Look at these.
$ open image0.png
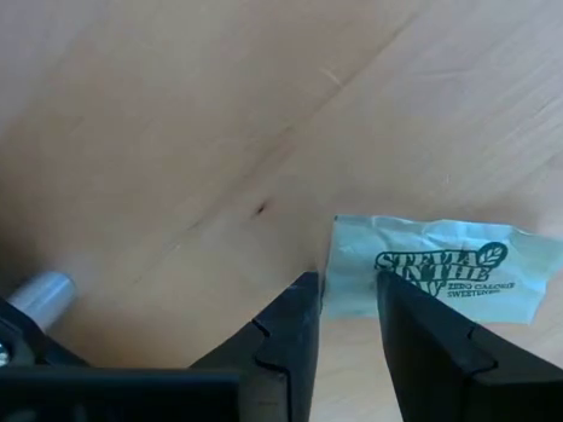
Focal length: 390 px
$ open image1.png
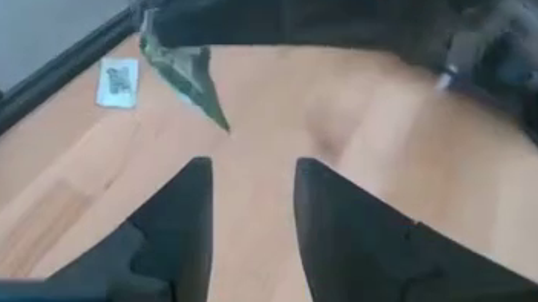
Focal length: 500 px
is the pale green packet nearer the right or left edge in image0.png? right
